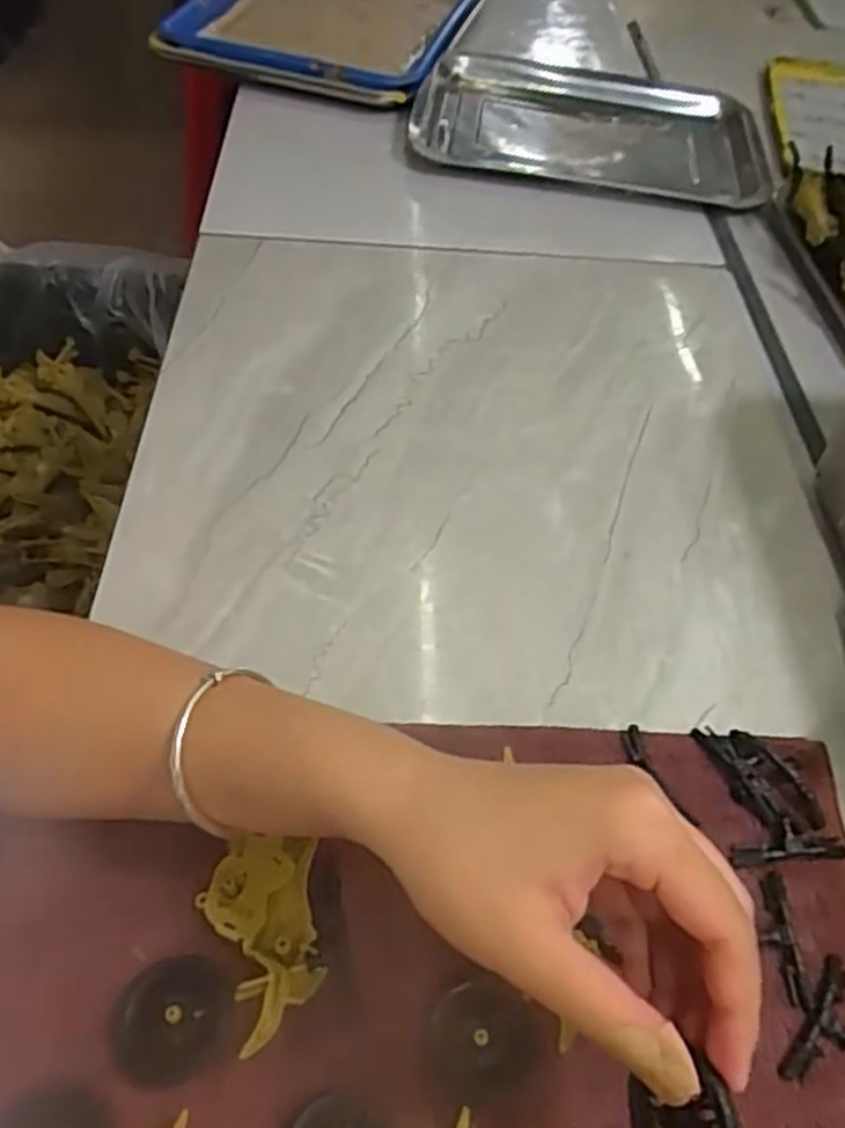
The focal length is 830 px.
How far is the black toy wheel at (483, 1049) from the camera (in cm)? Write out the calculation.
Edge pixels: (480, 974), (479, 1105)
Physical size: about 4.5 cm
Apparent size = sqrt((480 - 479)^2 + (1105 - 974)^2) = 131 px
Depth = focal length * physical size / apparent size = 830 * 4.5 / 131 = 28.5 cm
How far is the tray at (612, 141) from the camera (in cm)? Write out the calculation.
Edge pixels: (412, 106), (767, 160)
Physical size: about 31.3 cm
Apparent size = sqrt((767 - 412)^2 + (160 - 106)^2) = 359 px
Depth = focal length * physical size / apparent size = 830 * 31.3 / 359 = 72.4 cm
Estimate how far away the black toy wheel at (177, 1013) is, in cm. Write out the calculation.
Edge pixels: (170, 957), (170, 1087)
Physical size: about 4.4 cm
Apparent size = 1087 - 957 = 130 px
Depth = focal length * physical size / apparent size = 830 * 4.4 / 130 = 28.1 cm
